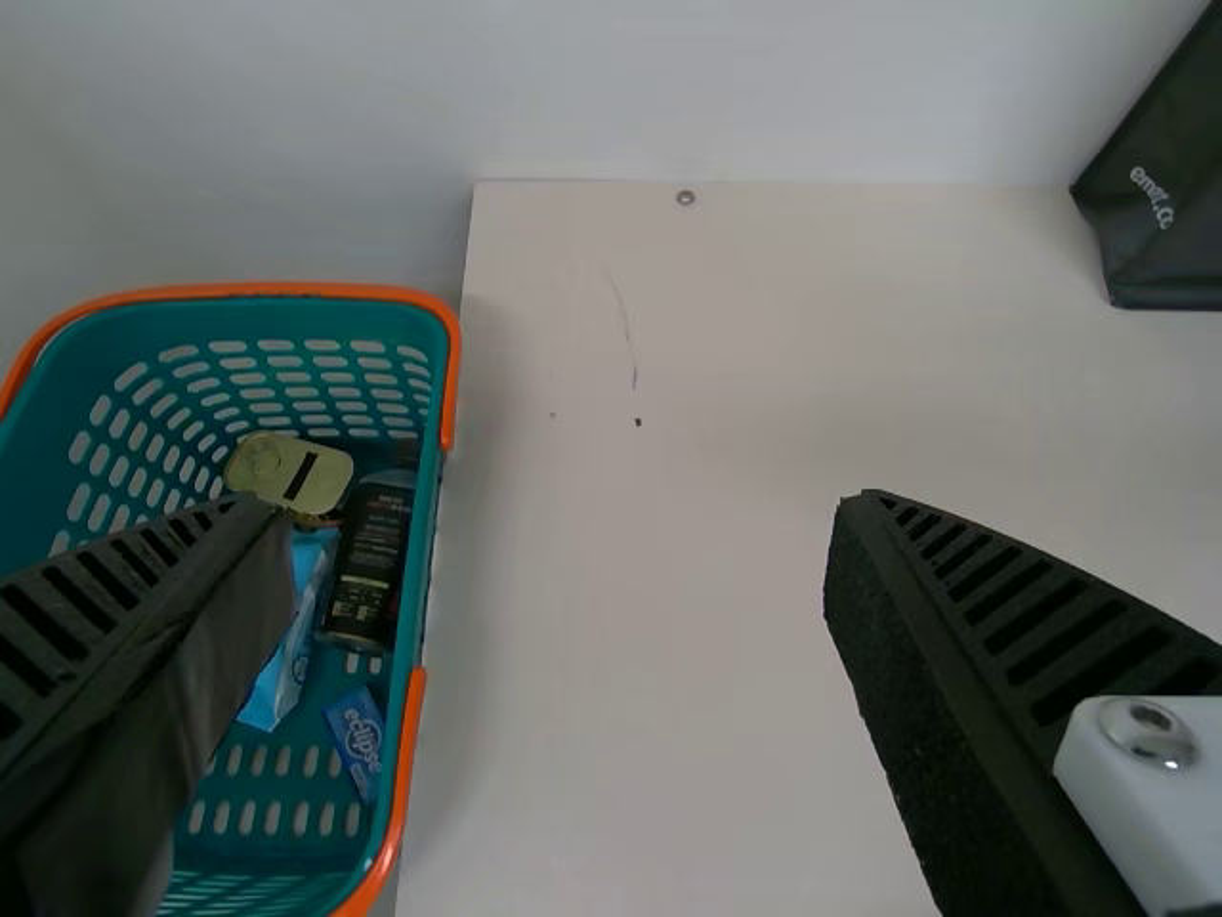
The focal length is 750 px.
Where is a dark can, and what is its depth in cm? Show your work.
Position in the image: (363, 606)
Edge pixels: (354, 648), (382, 480)
Size in the image = sqrt((382 - 354)^2 + (648 - 480)^2) = 170 px
Actual size ≈ 12.4 cm
Depth = focal length * actual size / size in the image = 750 * 12.4 / 170 = 54.7 cm
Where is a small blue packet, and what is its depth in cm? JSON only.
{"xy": [354, 717], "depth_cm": 52.6}
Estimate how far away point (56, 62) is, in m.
0.502
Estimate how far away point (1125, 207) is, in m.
0.545
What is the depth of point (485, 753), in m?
0.407
